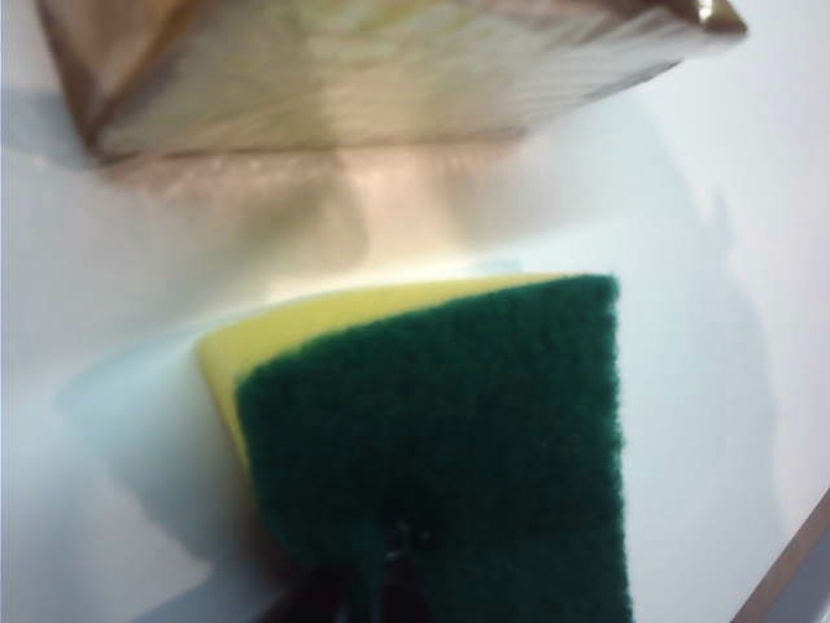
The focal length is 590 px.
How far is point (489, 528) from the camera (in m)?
0.09
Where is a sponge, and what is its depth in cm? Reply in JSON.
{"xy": [448, 408], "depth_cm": 8.7}
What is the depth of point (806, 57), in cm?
26.2
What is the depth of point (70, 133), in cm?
8.2
